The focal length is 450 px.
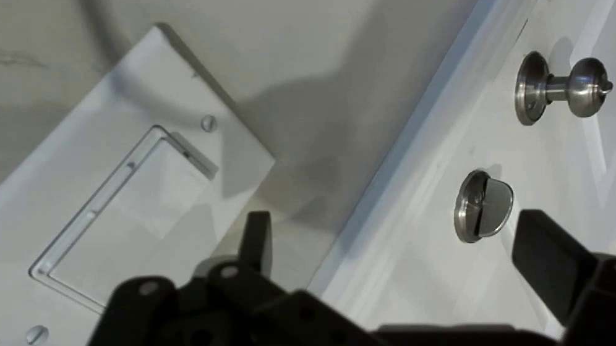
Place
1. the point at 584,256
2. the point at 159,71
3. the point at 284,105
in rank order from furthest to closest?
the point at 284,105 > the point at 159,71 > the point at 584,256

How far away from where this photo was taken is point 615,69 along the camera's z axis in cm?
63.2

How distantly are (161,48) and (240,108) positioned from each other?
4.3 cm

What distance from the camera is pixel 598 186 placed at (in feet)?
2.131

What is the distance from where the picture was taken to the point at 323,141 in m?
0.240

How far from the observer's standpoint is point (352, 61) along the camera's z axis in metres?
0.249

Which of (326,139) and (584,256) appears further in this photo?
(326,139)

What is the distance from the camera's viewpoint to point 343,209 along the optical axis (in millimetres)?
257

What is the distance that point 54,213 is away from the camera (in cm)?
15.0

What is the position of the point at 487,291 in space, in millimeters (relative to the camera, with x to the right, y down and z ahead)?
(171, 113, 427)

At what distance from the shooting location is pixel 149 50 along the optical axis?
168mm

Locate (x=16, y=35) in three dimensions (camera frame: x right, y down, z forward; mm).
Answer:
(-90, -43, 143)

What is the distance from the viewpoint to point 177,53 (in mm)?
175

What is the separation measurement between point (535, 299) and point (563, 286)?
0.455 metres

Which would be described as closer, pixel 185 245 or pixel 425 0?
pixel 185 245

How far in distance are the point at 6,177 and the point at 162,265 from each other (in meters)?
0.061

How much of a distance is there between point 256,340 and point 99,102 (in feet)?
0.348

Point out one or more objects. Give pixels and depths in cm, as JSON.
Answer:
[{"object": "rocker switch", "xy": [141, 217], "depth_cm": 16.9}, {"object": "wall", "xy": [321, 25], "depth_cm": 23.0}]
